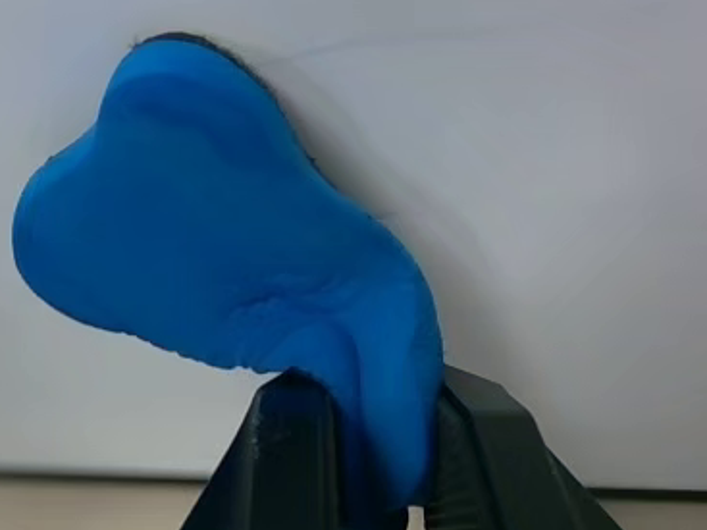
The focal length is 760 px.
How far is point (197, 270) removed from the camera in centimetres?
9.0

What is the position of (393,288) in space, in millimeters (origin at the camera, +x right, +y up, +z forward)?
(5, -3, 91)

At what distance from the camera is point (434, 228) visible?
110 mm

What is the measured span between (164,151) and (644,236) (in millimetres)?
67

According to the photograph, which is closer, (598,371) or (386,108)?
(386,108)

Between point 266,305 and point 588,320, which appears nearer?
point 266,305

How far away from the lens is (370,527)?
0.088 meters

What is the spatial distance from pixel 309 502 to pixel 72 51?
6.1 cm

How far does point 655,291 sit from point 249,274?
2.48 inches

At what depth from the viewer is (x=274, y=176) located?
0.088m

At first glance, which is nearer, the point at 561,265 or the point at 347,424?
the point at 347,424

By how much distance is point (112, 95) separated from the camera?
0.276ft

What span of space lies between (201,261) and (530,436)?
0.138ft

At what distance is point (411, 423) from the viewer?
8.5 centimetres

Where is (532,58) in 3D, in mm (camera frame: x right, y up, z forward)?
(21, 24, 93)

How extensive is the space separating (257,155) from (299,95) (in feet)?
0.039

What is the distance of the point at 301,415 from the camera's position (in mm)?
78

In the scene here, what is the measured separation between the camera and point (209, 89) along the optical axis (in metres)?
0.085

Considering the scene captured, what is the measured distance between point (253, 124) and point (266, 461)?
38mm

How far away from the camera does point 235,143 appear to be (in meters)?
0.086

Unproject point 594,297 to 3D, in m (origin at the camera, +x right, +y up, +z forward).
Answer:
(0.036, -0.005, 0.118)
